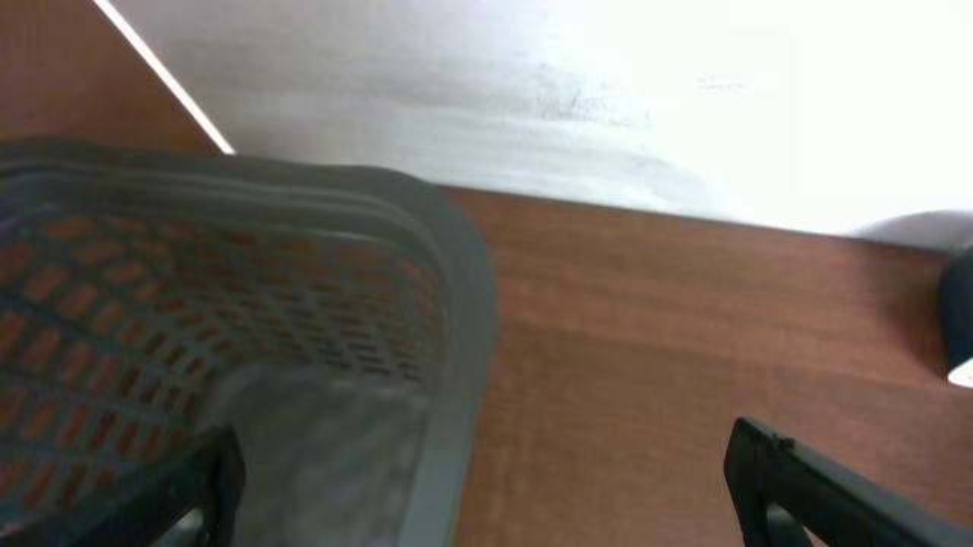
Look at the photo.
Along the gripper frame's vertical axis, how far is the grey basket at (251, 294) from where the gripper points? Down: 8.5 cm.
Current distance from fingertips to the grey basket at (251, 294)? 28.4 cm.
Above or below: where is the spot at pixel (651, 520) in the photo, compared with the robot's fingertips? Below.
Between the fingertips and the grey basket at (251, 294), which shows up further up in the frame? The grey basket at (251, 294).
